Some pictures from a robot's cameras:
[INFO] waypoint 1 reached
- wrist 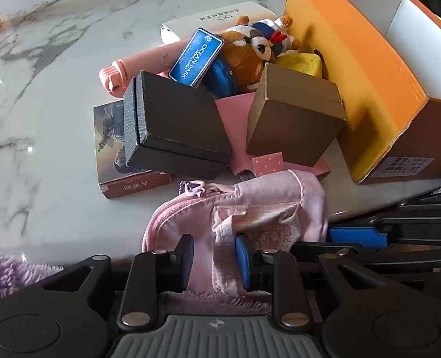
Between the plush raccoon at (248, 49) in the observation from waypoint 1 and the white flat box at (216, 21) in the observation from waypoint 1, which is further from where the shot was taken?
That's the white flat box.
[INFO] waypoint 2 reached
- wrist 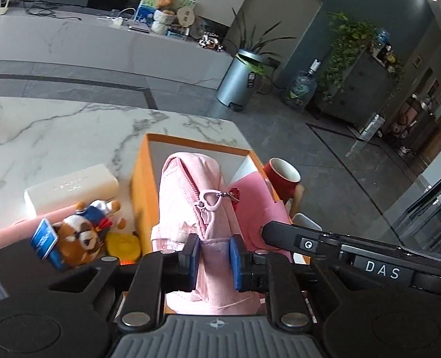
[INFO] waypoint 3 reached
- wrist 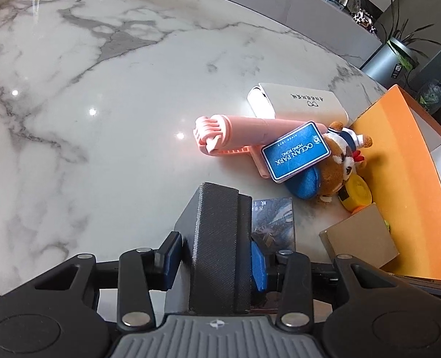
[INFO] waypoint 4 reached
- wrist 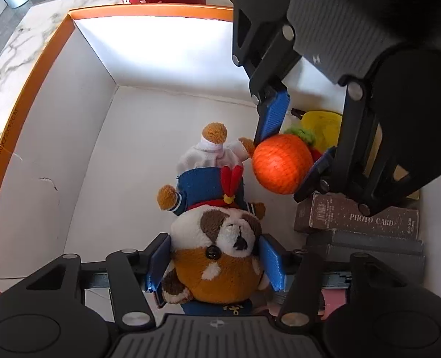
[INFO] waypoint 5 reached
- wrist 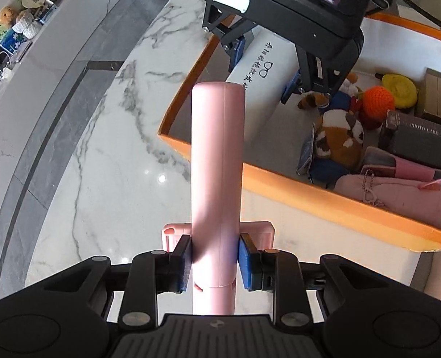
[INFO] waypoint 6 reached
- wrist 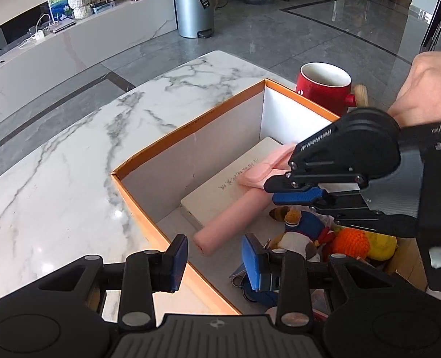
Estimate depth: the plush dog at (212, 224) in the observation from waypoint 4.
Around 12.7 cm.
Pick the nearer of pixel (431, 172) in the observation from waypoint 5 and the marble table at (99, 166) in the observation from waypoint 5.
Pixel (431, 172) in the observation from waypoint 5, it seems.
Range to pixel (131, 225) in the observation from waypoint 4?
Its depth is about 18.7 cm.
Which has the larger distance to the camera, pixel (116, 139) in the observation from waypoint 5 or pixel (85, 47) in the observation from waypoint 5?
Pixel (85, 47) in the observation from waypoint 5 is more distant.
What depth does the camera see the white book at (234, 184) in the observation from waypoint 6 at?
28.6 cm or so.
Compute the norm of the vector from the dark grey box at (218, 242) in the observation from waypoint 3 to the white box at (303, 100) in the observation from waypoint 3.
Estimated: 24.8 cm.
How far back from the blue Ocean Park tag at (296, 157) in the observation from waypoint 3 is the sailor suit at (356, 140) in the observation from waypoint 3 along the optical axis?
Approximately 5.0 cm.
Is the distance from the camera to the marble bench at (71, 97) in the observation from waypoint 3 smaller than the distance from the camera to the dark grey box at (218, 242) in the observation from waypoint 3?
No.
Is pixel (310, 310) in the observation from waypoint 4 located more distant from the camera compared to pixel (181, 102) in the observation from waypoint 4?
No.
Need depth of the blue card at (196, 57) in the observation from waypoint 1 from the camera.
I'd estimate 23.0 cm.
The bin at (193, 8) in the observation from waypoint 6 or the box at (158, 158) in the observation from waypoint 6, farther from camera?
It's the bin.
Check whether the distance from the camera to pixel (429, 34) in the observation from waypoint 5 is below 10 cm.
No.
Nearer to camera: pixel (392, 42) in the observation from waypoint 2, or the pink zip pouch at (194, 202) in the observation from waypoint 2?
The pink zip pouch at (194, 202) in the observation from waypoint 2, by the look of it.
